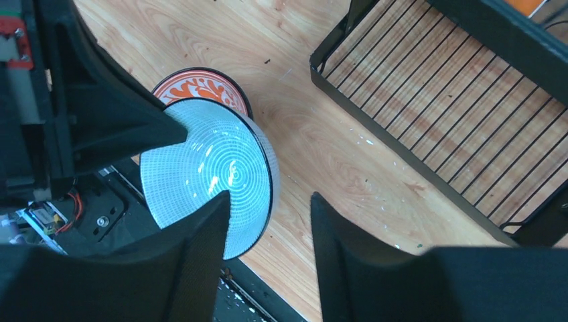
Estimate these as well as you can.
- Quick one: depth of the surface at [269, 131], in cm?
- 35.9 centimetres
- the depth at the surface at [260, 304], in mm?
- 353 millimetres
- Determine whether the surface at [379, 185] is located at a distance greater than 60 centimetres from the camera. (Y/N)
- N
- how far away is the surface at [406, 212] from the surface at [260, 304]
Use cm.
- 20.8 centimetres
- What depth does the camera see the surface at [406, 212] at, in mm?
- 334 millimetres
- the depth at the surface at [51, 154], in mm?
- 150 millimetres
